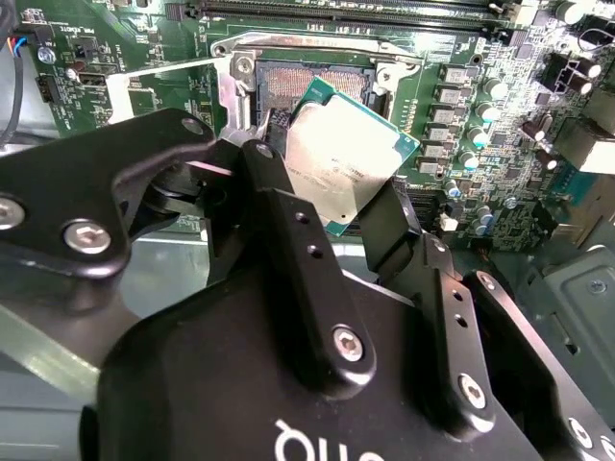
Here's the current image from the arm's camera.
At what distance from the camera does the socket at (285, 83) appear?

roughly 194 mm

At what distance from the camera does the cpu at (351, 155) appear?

roughly 146 mm

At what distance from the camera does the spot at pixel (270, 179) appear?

roughly 106 mm

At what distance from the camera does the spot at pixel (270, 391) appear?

roughly 61 mm

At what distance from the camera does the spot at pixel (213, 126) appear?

roughly 213 mm

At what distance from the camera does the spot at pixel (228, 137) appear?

roughly 126 mm

